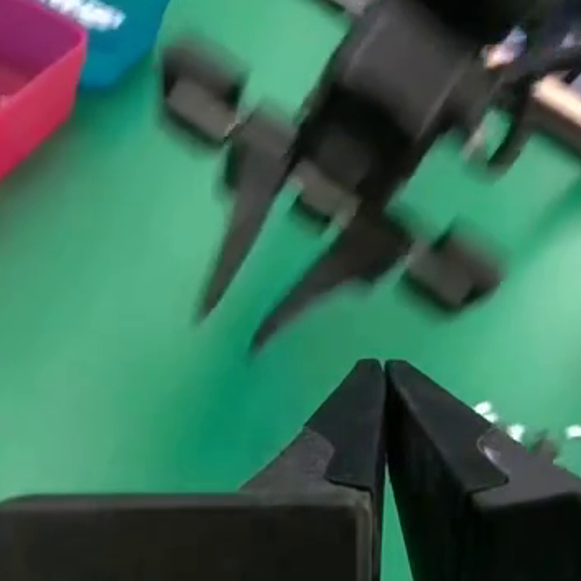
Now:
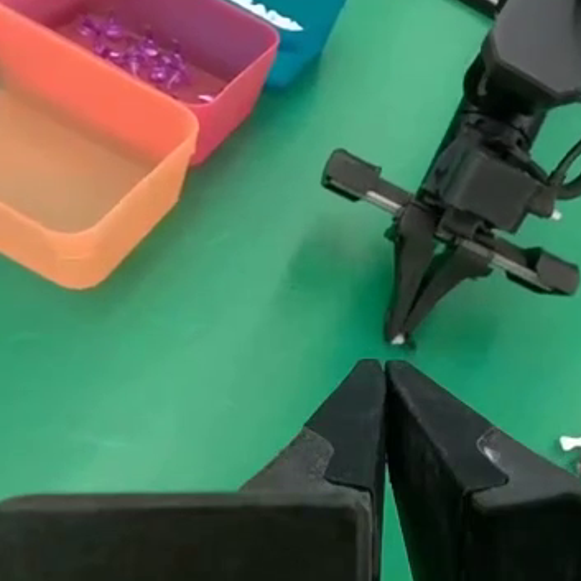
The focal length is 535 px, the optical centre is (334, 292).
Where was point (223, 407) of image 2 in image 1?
[27, 462]
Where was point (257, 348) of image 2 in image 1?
[71, 388]
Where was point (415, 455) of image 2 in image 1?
on the gripper
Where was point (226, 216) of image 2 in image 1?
[34, 238]
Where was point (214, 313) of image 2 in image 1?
[18, 353]
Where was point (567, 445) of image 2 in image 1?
hidden
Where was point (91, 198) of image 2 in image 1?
out of view
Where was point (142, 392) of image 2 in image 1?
out of view
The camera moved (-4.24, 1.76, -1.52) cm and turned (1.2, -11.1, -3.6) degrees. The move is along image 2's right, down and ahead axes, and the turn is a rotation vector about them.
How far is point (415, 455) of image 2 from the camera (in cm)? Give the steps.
In image 1: it moves with the camera, so can't triangulate
Estimated depth: about 7.9 cm
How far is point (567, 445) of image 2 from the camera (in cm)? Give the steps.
In image 1: hidden, so can't triangulate
Estimated depth: about 35.5 cm
